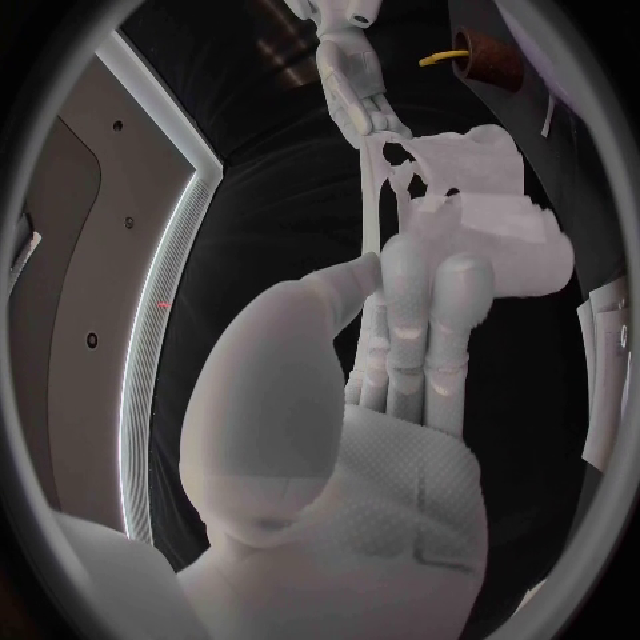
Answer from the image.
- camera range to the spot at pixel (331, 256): 24.5 in
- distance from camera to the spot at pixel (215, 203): 45.2 in
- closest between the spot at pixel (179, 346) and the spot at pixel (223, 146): the spot at pixel (179, 346)
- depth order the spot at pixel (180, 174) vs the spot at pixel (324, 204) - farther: the spot at pixel (180, 174)
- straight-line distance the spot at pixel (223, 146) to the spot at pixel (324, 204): 47.0 in
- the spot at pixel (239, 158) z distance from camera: 46.6 in
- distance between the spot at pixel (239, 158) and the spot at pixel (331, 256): 50.6 in
